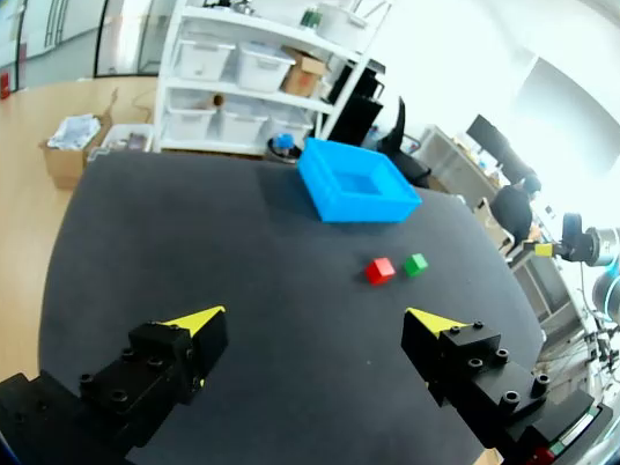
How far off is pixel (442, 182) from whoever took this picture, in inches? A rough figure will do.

approx. 116 in

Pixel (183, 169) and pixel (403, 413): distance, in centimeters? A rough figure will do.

approx. 50 cm

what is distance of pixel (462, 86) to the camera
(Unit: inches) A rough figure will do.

approx. 85 in

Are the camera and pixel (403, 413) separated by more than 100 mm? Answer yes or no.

yes

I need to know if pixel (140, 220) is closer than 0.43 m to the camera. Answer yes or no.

yes

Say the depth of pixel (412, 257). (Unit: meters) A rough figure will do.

approx. 0.42 m

